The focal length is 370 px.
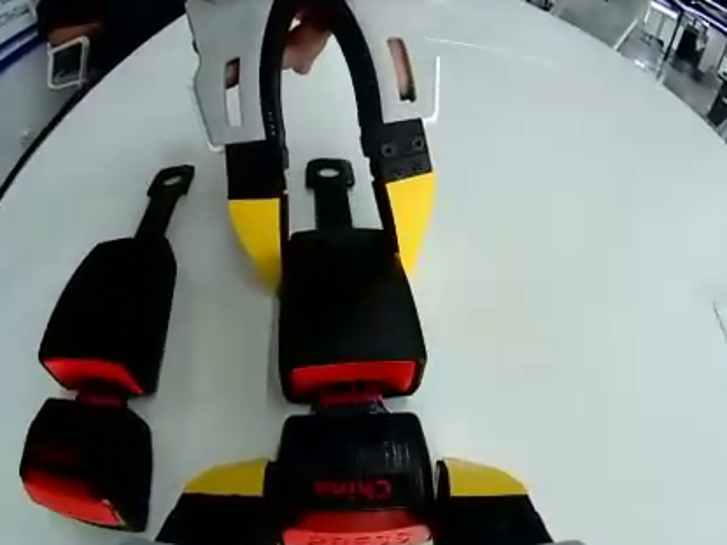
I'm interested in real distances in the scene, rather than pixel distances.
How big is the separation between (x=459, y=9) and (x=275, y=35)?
743 mm

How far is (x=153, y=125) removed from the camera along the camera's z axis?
0.892ft

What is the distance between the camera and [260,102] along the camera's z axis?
0.121 metres

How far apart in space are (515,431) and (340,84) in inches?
12.23

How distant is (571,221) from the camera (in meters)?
0.226

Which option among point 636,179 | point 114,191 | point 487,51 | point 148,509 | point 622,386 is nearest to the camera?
point 148,509

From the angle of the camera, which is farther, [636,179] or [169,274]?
[636,179]

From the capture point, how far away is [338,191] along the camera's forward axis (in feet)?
0.668

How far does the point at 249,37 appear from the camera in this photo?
0.359 ft

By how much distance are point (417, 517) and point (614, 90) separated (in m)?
0.623

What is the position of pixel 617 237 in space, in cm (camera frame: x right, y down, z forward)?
(18.5, -3.0, 22.4)

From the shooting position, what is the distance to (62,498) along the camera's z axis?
74mm

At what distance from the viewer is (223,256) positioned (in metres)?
0.182

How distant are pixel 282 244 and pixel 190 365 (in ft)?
0.214

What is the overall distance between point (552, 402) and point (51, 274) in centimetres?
28.0

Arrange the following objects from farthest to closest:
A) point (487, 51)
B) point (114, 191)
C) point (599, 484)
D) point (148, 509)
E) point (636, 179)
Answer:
point (487, 51), point (636, 179), point (114, 191), point (599, 484), point (148, 509)

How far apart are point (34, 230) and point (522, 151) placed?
1.229ft

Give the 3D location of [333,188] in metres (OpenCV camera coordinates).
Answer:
(-0.016, -0.047, 0.205)

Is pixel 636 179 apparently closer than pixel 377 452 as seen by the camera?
No

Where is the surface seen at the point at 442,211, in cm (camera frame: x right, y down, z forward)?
(4.7, -3.7, 21.6)

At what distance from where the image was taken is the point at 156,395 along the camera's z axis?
0.431 ft

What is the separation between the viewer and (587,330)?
175mm
